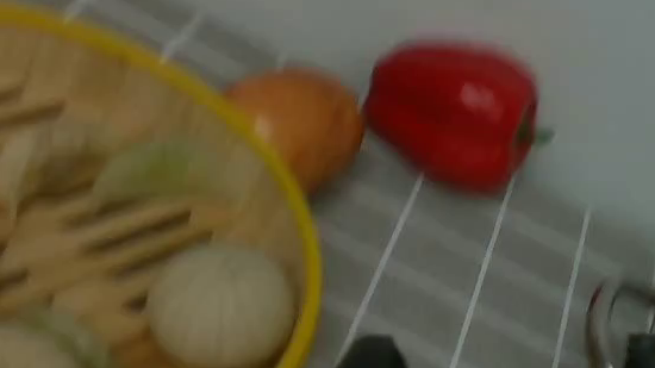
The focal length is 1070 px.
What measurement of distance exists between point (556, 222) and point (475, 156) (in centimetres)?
7.6

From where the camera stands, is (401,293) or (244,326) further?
(401,293)

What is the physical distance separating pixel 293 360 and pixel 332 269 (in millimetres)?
129

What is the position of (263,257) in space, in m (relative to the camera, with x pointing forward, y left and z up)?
(0.388, 0.022, -0.026)

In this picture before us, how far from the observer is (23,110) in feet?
1.44

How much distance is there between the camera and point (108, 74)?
0.44 meters

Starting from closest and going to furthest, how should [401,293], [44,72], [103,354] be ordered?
[103,354] < [44,72] < [401,293]

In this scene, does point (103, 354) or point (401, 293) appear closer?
point (103, 354)

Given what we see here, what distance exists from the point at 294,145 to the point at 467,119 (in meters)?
0.10

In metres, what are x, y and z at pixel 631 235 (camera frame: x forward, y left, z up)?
(0.590, -0.170, -0.029)

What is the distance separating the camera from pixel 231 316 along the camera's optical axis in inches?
14.56

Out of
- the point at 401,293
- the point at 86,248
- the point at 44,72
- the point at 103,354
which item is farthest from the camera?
the point at 401,293

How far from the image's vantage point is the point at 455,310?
1.617ft

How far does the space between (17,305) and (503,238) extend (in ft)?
0.82

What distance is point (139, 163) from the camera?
1.374 feet

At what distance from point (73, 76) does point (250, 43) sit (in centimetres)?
15.1

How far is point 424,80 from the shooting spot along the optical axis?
527 mm

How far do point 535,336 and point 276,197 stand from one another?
0.520 ft

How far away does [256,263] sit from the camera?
0.38 m

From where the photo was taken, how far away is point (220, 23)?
582 millimetres

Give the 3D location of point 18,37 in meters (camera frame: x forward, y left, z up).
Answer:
(0.434, 0.116, 0.056)

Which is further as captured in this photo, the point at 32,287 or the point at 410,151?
the point at 410,151

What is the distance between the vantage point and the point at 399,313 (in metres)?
0.48
